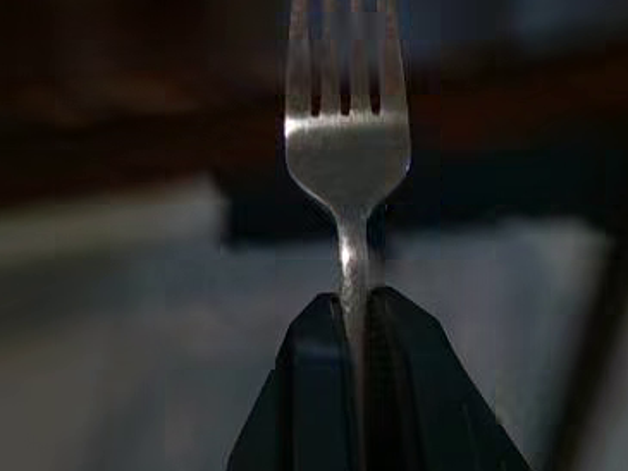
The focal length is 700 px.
camera-to-silver fork located at (353, 116) distance: 12.4 cm
camera-to-pixel (90, 122) distance: 35.7 cm
camera-to-pixel (171, 112) distance: 36.3 cm
camera-to-pixel (33, 126) distance: 35.2 cm
camera-to-pixel (484, 416) distance: 8.0 cm
camera-to-pixel (76, 136) distance: 36.0 cm
pixel (284, 401) z distance from camera: 8.1 cm
